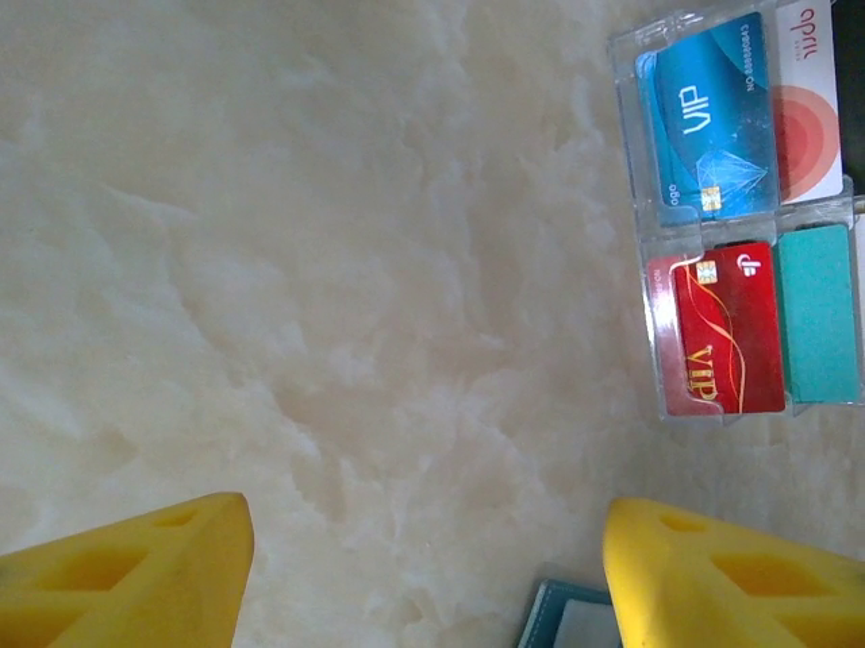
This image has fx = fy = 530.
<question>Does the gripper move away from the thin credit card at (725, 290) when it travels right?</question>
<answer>No.</answer>
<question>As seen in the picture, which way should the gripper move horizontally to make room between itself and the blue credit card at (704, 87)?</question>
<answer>Left.</answer>
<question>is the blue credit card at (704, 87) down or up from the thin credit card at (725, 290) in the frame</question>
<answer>Up.</answer>
